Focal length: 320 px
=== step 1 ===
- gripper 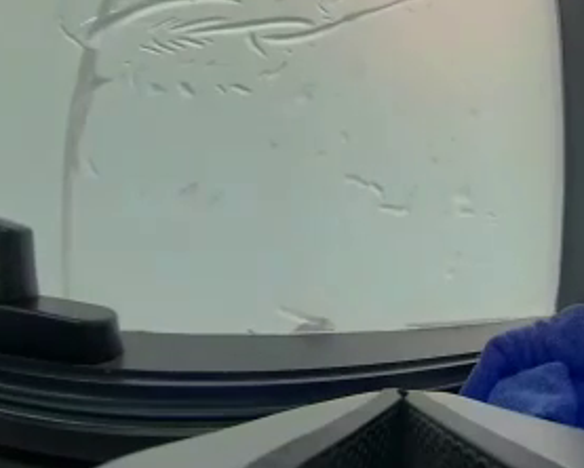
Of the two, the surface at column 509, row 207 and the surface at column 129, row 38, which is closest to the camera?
surface at column 129, row 38
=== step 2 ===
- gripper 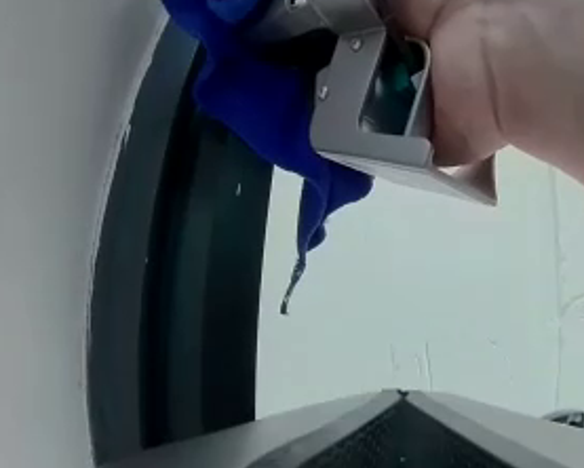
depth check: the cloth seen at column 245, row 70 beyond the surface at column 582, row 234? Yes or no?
No.
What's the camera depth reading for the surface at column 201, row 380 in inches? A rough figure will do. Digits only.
7
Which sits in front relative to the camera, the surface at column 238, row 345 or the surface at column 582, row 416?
surface at column 238, row 345
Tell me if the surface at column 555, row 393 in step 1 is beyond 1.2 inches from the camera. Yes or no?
Yes.
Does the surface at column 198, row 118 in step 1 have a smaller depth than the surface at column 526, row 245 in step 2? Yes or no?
Yes.
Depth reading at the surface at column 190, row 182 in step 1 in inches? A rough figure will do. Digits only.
8
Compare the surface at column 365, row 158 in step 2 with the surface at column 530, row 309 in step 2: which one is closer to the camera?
surface at column 365, row 158 in step 2
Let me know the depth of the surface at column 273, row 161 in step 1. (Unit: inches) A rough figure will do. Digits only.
8
